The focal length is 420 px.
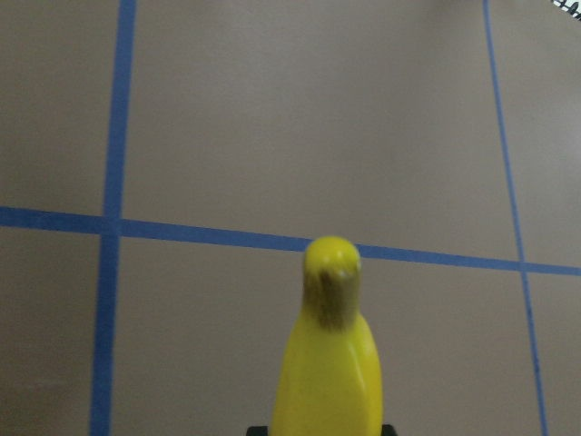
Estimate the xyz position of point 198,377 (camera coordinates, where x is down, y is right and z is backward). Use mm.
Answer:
(90, -52, -240)

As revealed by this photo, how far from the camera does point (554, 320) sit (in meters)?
0.324

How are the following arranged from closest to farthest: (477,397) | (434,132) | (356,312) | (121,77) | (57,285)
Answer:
(356,312), (57,285), (121,77), (477,397), (434,132)

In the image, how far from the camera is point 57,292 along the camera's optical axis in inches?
8.96

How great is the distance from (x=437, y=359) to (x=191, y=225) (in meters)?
0.187

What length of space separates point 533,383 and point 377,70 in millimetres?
260

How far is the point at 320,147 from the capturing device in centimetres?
29.4

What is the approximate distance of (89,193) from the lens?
9.57 inches

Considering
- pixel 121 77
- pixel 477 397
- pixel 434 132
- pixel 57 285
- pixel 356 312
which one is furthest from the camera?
pixel 434 132

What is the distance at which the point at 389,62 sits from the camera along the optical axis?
0.328 metres

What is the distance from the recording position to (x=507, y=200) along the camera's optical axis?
0.335 m

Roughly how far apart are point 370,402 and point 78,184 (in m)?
0.204

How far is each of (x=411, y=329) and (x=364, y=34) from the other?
0.732ft

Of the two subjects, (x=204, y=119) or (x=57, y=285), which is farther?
(x=204, y=119)

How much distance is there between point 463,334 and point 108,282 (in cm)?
23.7

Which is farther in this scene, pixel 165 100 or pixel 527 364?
pixel 527 364

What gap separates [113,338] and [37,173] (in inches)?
4.04

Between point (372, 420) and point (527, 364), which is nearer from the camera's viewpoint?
point (372, 420)

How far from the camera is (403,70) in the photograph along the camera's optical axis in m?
0.330

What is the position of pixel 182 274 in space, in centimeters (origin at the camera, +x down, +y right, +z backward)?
(3.2, -6.4, -24.9)

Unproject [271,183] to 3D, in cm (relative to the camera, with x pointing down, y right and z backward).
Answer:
(-2.4, -1.2, -27.8)

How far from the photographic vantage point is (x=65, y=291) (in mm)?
229

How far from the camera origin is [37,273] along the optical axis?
0.227 m
